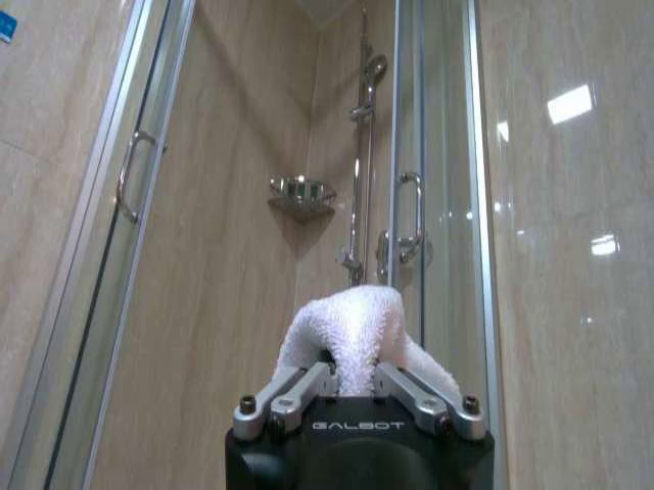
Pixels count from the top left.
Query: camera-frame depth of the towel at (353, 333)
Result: 18.8 centimetres
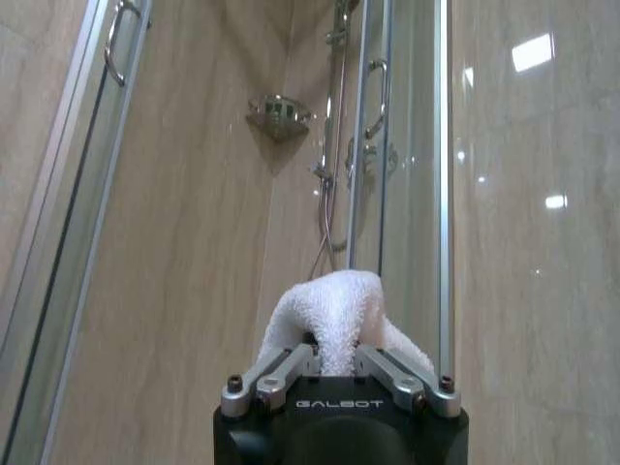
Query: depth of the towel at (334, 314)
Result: 18.7 centimetres
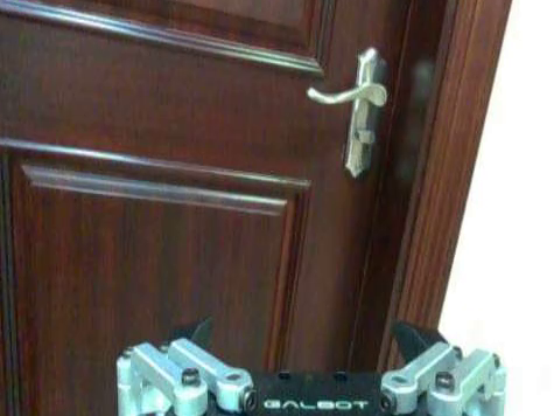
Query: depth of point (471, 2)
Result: 48.4 centimetres
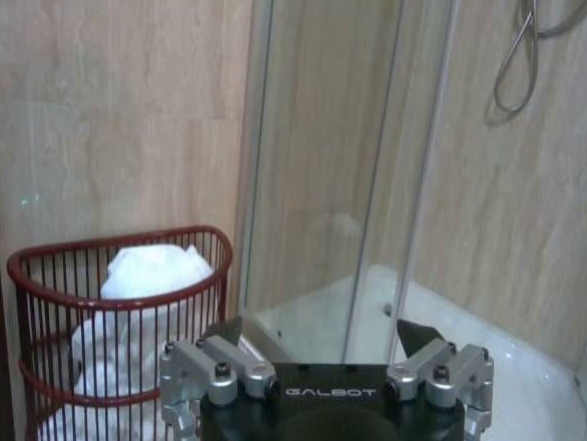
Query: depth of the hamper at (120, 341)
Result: 60.5 centimetres
